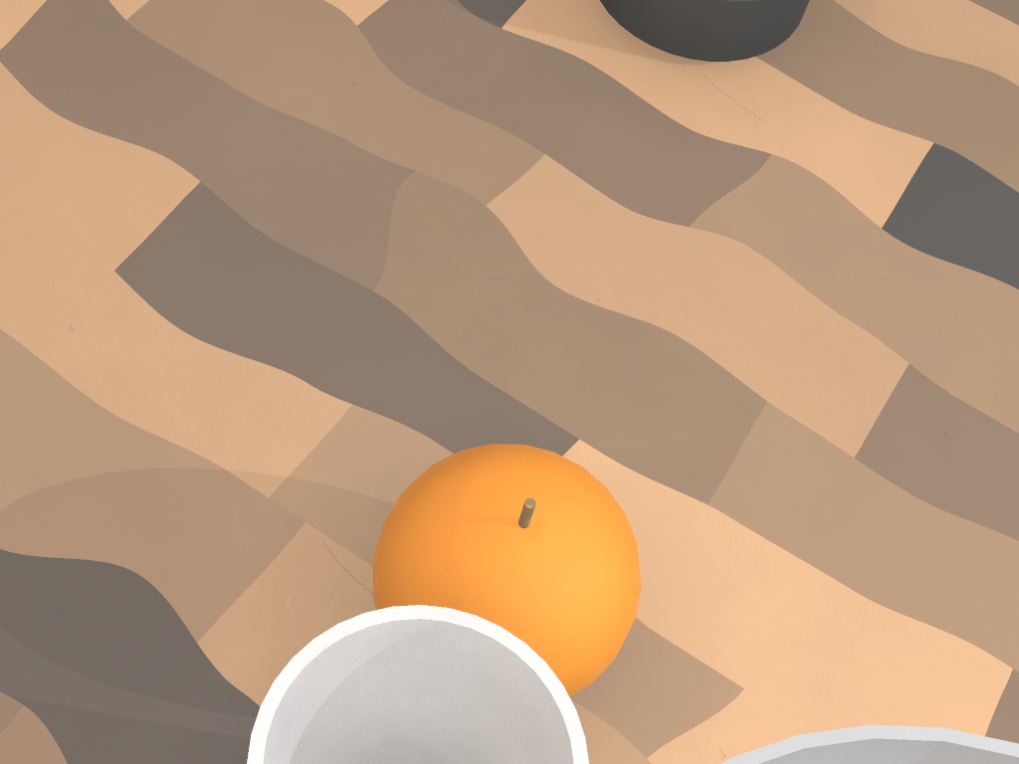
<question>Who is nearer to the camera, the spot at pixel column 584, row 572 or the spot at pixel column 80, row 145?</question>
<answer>The spot at pixel column 584, row 572</answer>
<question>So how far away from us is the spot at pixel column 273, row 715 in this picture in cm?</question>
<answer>29.6 centimetres</answer>
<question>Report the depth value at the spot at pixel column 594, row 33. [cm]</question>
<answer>50.4 centimetres</answer>
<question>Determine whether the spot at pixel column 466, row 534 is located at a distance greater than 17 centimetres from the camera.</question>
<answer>Yes</answer>
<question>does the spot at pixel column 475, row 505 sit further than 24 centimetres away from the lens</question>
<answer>Yes</answer>
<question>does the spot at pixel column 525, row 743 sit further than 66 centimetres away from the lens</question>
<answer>No</answer>
